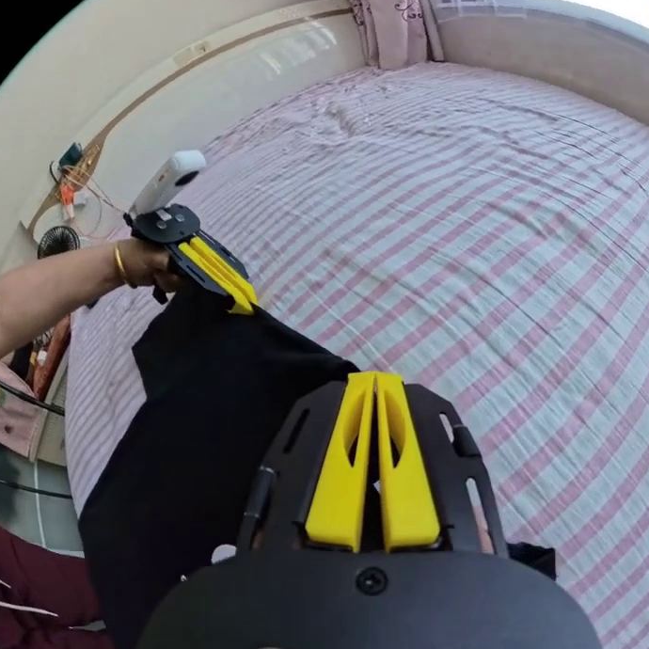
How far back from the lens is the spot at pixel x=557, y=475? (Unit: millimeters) About 111 mm
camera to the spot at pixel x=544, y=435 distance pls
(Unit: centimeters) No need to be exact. About 13 cm
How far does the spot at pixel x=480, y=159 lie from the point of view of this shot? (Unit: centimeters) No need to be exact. About 32 cm
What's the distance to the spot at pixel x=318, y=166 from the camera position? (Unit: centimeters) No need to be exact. About 49 cm
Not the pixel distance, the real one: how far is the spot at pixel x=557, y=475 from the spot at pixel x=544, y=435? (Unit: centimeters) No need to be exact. About 3 cm
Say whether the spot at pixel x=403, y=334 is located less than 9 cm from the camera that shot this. No
